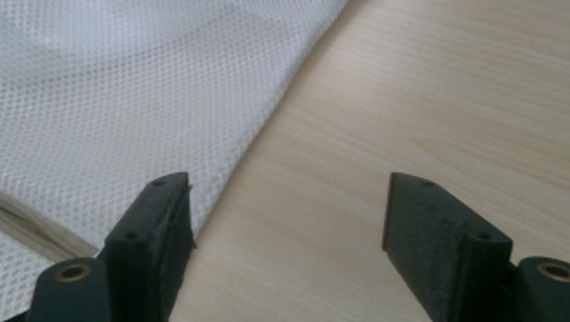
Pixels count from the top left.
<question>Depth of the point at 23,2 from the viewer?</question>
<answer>Maybe 21 cm.</answer>
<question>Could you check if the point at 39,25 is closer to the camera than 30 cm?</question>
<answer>Yes</answer>
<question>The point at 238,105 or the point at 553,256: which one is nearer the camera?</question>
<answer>The point at 553,256, I think.</answer>
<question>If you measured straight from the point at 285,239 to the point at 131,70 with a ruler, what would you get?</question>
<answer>It comes to 14 cm.</answer>
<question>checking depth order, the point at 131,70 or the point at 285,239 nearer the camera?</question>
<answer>The point at 285,239, by the look of it.</answer>
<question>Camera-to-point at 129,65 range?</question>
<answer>The camera is 22 cm from the point at 129,65.</answer>
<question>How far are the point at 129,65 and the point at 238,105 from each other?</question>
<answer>Around 7 cm.</answer>
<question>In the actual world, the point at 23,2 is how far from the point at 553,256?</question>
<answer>~31 cm</answer>
